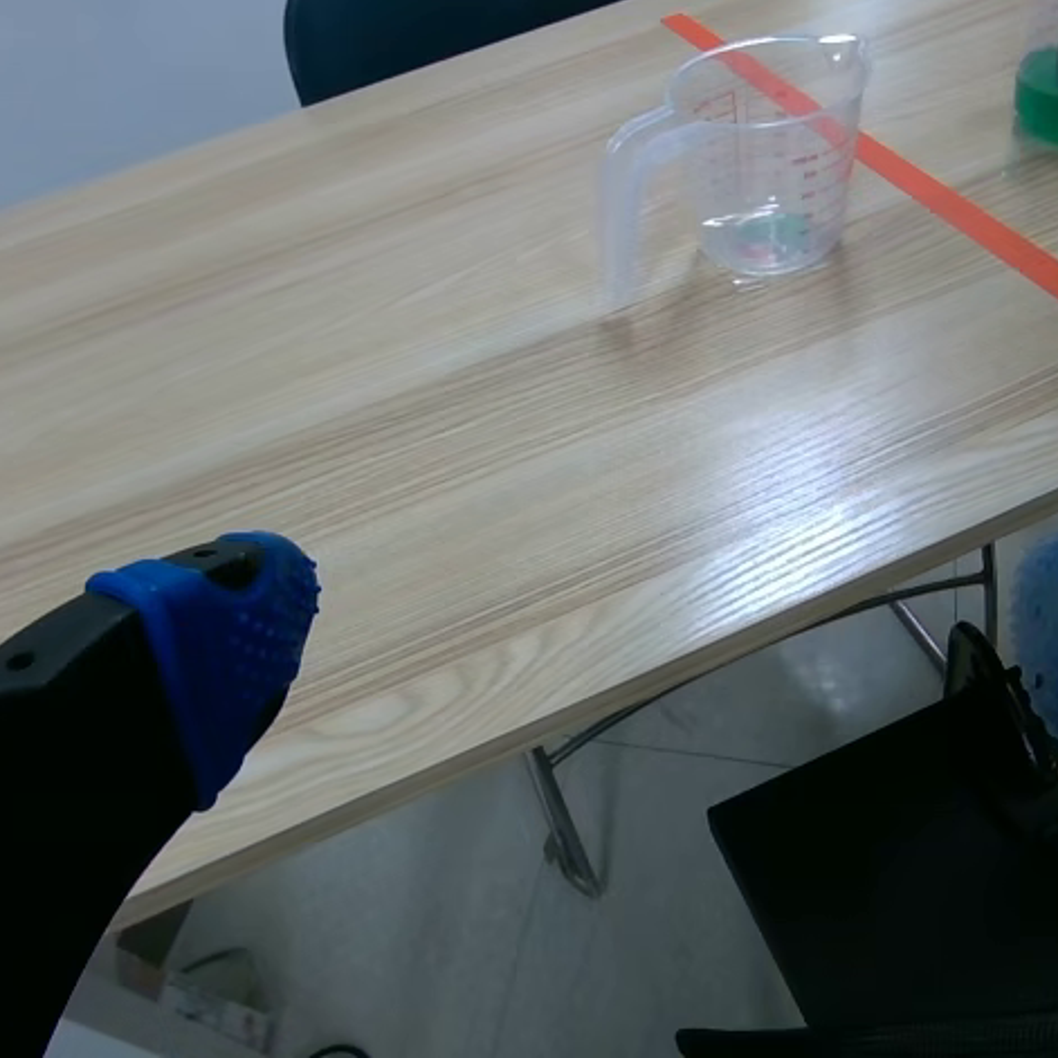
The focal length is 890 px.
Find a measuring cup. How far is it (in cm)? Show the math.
Location: (746, 93)
Edge pixels: (712, 52), (758, 274)
Apparent size = √((758 - 712)² + (274 - 52)²) = 227 px
Physical size ≈ 11.0 cm
Depth = focal length × physical size / apparent size = 890 × 11.0 / 227 = 43.1 cm
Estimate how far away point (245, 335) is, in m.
0.49
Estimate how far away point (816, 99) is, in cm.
42.5
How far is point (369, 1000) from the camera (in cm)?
95.6
